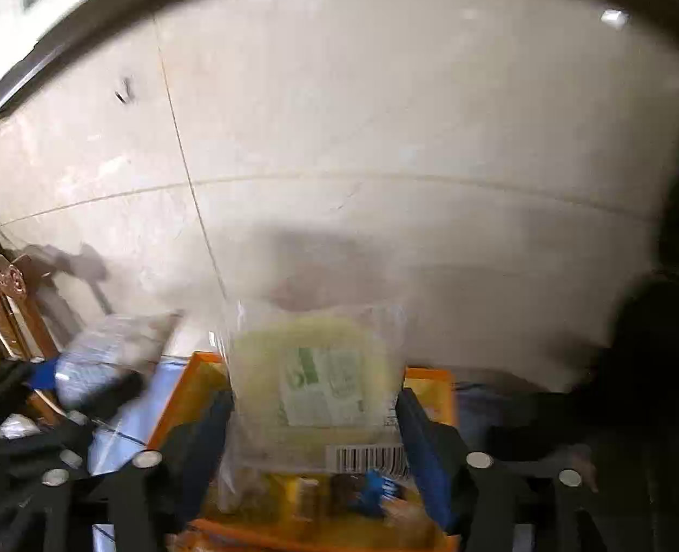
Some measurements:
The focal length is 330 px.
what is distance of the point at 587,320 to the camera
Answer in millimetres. Roughly 322 millimetres from the viewpoint.
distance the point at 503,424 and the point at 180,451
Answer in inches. They're about 14.8 inches apart.
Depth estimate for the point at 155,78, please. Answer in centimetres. About 25.9 centimetres.
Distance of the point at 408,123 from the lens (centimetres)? Close to 25.7 centimetres.
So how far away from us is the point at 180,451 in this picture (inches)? About 2.8 inches.
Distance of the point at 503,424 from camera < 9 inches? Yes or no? No.
